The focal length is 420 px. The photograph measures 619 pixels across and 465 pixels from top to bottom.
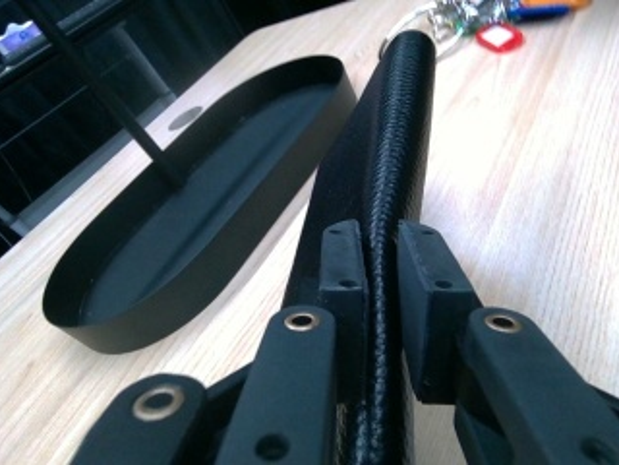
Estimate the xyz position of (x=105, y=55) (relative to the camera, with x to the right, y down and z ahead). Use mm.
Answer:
(-733, -639, 1557)

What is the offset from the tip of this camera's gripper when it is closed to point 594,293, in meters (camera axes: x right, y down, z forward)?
(0.091, 0.016, 0.039)

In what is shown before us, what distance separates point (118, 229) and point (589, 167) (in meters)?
0.333

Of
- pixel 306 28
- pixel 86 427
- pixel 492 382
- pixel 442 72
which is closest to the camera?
pixel 492 382

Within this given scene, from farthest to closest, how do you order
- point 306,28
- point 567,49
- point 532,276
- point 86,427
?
point 306,28 > point 567,49 > point 86,427 > point 532,276

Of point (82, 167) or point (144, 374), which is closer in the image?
point (144, 374)

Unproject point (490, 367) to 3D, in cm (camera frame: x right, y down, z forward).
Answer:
(2.7, 2.0, 6.0)

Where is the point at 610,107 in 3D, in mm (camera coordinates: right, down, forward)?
(160, -66, 212)

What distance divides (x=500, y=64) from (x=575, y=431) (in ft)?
0.983

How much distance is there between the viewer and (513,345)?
63 millimetres

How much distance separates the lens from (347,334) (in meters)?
0.078

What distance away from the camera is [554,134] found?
21.8 centimetres

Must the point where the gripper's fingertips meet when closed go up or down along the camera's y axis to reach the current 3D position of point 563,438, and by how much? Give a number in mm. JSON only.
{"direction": "down", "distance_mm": 16}

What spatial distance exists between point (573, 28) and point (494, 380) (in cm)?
31.7

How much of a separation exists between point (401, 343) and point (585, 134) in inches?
7.38

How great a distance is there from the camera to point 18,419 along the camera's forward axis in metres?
0.263

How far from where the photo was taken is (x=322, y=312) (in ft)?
0.241

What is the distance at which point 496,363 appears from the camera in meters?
0.060

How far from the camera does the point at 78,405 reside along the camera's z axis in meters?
0.247

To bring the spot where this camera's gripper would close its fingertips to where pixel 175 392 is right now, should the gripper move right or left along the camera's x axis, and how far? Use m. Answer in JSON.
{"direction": "left", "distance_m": 0.036}

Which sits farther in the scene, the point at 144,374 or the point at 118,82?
the point at 118,82

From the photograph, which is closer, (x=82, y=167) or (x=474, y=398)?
(x=474, y=398)

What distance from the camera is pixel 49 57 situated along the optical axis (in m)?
1.208

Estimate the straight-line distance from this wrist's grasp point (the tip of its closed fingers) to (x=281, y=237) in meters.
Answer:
0.160

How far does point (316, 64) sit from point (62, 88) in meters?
1.615

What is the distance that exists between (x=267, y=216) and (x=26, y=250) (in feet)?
1.085

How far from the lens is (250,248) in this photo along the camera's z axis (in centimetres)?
26.9
